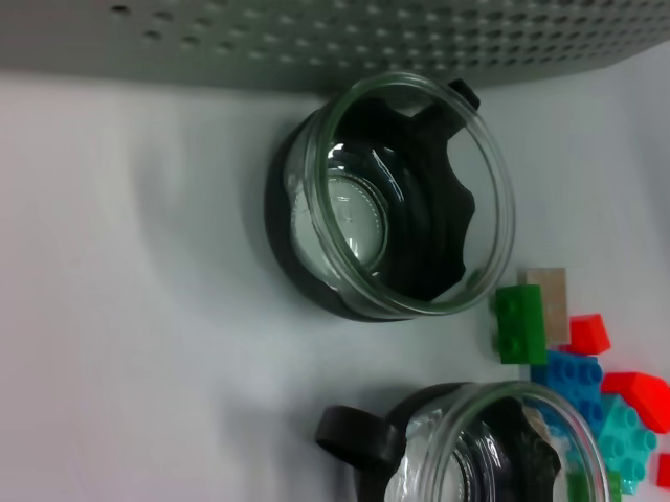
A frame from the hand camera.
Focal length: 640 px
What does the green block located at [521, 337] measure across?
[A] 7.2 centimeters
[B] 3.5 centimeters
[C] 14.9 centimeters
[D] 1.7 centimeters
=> [D] 1.7 centimeters
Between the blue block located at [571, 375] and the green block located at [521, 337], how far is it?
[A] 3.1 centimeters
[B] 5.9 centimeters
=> [A] 3.1 centimeters
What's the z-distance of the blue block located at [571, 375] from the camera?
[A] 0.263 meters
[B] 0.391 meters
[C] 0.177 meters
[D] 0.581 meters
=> [A] 0.263 meters
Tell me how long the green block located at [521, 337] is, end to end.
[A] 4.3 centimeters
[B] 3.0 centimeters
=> [B] 3.0 centimeters
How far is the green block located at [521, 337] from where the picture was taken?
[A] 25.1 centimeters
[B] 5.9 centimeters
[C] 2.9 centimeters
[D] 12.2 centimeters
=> [A] 25.1 centimeters
